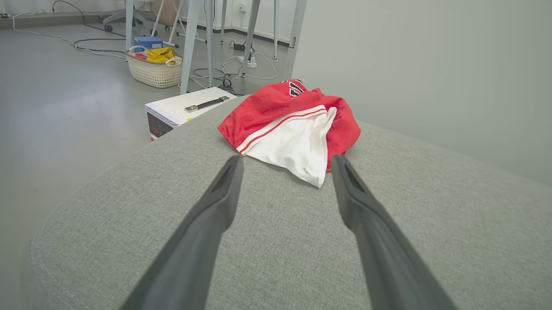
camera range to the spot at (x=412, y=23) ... 21.9 inches
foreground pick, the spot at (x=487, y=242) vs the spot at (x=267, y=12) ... the spot at (x=487, y=242)
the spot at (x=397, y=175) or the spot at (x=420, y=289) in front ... the spot at (x=420, y=289)
